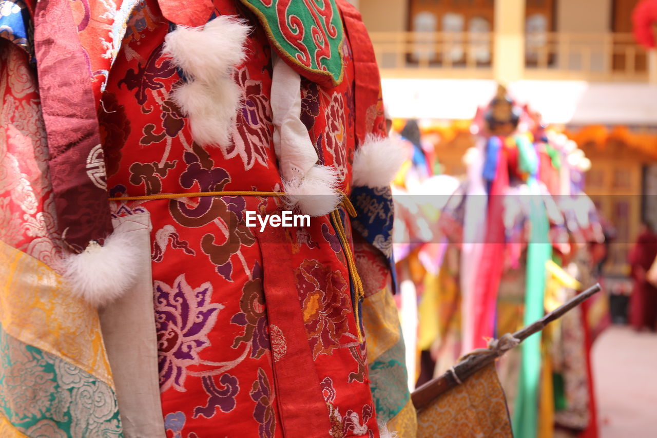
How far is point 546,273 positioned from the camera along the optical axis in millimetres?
2750

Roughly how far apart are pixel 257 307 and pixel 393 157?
1.19ft

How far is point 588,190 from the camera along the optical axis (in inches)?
402

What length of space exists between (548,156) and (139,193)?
2647mm

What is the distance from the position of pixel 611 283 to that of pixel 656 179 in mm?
1768

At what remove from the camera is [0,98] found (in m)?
0.76

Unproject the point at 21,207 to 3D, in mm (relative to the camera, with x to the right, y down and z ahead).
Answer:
(-320, -12, 726)

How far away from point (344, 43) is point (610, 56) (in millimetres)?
10747

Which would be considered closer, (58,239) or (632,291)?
(58,239)

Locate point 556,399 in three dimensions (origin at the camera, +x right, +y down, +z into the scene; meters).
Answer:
(0.95, 0.75, 2.91)

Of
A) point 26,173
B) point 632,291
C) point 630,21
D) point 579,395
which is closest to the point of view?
point 26,173

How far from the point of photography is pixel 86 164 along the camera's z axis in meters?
0.73

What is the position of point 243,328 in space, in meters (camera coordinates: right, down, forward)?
(-0.10, 0.13, 0.80)

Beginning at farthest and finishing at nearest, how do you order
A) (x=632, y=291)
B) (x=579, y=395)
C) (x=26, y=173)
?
(x=632, y=291), (x=579, y=395), (x=26, y=173)

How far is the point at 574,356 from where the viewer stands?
2893 millimetres

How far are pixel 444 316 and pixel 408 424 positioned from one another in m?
1.98

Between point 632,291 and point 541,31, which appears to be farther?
point 541,31

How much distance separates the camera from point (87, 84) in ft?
2.43

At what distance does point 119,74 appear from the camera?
793 millimetres

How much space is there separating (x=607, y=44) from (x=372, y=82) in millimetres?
10340

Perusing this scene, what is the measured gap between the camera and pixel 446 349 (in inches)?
118

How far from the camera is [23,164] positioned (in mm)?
736
